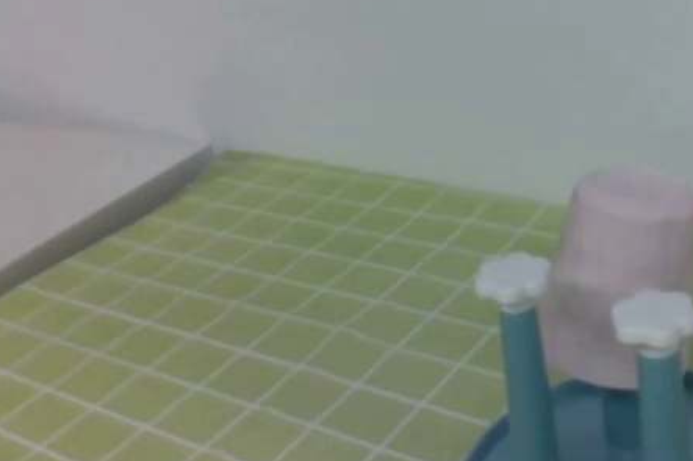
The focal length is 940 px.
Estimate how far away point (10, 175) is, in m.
0.95
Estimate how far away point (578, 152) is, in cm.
71.1
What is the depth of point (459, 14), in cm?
71.1
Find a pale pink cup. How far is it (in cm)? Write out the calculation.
Location: (632, 225)
Edges: (591, 381), (655, 172)
Apparent span = √((655 − 591)² + (381 − 172)²) = 219 px
True span ≈ 10.2 cm
Depth = focal length × true span ÷ apparent span = 940 × 10.2 ÷ 219 = 43.8 cm
